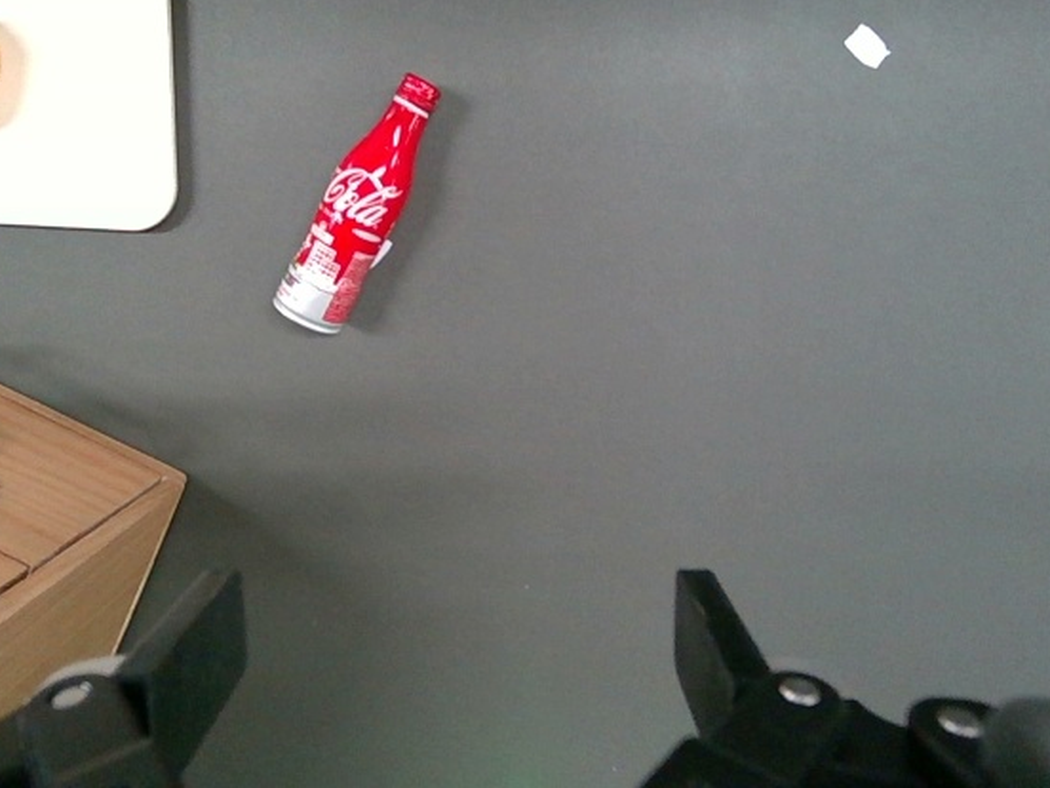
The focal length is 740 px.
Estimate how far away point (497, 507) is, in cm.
57.8
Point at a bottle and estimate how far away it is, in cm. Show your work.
Position in the image: (354, 212)
Edge pixels: (304, 328), (426, 80)
Span in pixels = √((426 - 304)² + (328 - 80)²) = 276 px
True span ≈ 18.7 cm
Distance from the camera = focal length · true span / span in pixels = 740 · 18.7 / 276 = 50.1 cm
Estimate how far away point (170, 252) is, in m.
0.56
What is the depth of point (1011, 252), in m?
0.52
